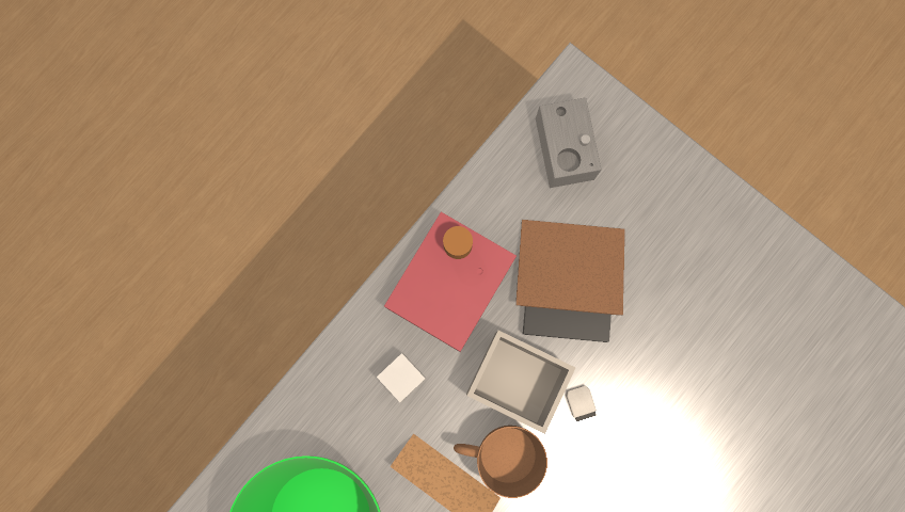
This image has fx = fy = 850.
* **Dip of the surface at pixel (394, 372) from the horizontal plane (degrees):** 0
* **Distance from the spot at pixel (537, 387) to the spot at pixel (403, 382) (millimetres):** 182
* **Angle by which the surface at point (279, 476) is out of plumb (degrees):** 14
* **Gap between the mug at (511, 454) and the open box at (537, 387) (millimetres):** 5
